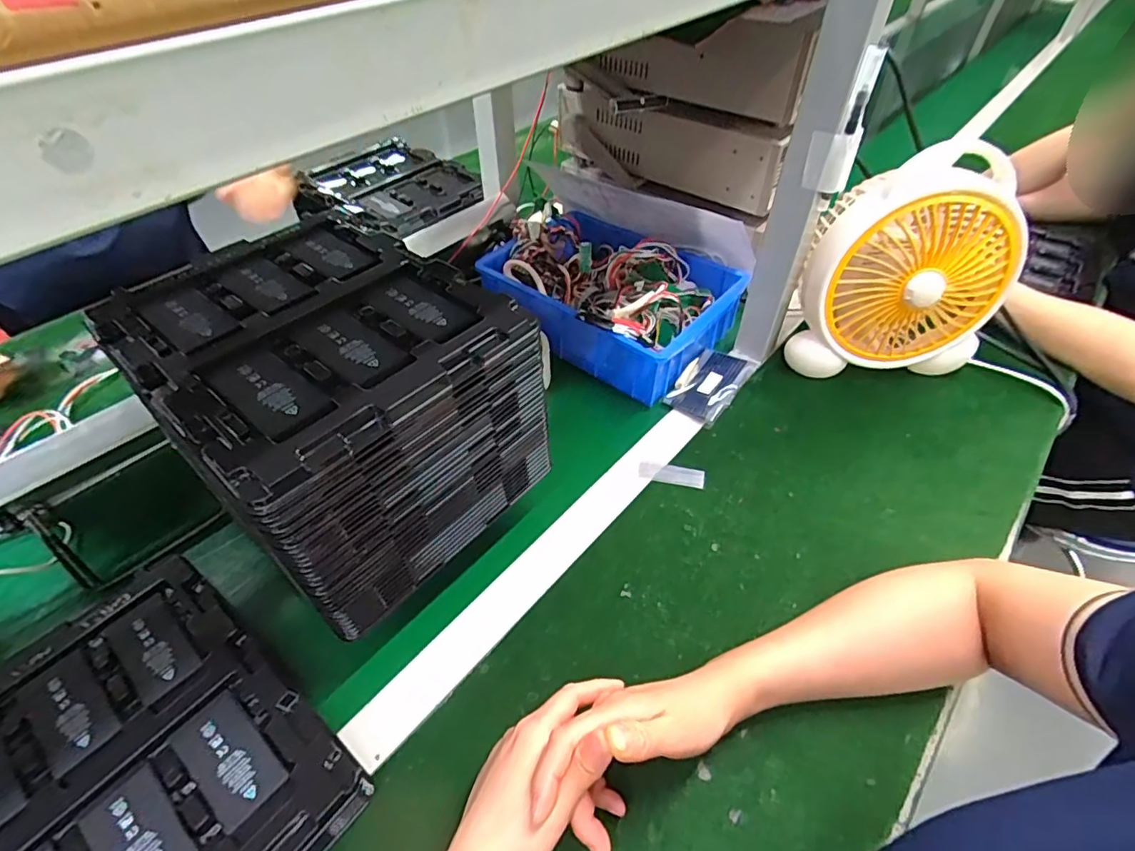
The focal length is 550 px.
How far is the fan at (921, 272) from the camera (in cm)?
59.8
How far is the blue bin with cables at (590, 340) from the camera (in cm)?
70.5
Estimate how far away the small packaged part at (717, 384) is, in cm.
65.3
